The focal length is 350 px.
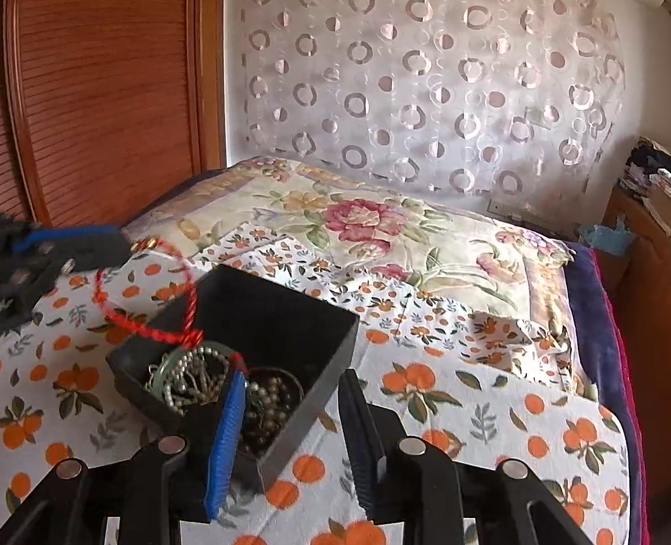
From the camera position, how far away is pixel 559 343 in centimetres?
67.1

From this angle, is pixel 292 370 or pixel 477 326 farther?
pixel 477 326

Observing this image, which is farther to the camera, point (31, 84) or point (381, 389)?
point (31, 84)

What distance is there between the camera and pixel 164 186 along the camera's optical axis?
1134mm

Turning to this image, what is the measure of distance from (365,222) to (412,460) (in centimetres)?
105.3

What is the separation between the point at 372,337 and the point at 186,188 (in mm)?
1074

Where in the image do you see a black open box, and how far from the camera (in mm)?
[277,315], 265 mm

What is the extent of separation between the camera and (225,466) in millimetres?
75

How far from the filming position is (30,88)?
0.507 meters

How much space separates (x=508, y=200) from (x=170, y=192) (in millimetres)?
1753

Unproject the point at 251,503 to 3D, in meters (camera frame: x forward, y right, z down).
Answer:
(0.172, -0.047, 0.140)

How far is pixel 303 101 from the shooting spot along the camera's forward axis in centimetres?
193.7

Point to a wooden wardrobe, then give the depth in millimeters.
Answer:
(97,84), 709 millimeters

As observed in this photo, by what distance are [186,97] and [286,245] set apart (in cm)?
73.7

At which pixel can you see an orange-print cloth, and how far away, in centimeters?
(463, 421), 23.6 centimeters

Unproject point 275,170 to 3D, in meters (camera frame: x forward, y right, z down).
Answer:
(1.328, -0.231, -0.409)

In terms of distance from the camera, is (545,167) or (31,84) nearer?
(31,84)

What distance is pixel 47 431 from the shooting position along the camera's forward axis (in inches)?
6.91

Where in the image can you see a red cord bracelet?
(136,317)

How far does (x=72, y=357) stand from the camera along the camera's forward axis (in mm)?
240

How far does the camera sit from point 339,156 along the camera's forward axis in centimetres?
206.4
